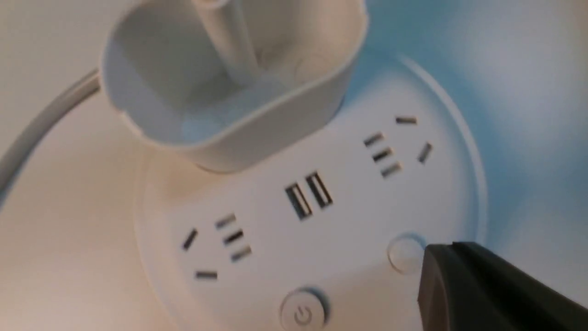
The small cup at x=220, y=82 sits 6 inches from the camera.
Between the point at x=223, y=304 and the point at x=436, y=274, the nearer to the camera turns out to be the point at x=436, y=274.
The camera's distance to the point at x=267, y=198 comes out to 6 inches.
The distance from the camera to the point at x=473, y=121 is 6 inches.
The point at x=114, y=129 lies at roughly 6 inches from the camera.
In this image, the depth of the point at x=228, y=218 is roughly 6 inches.
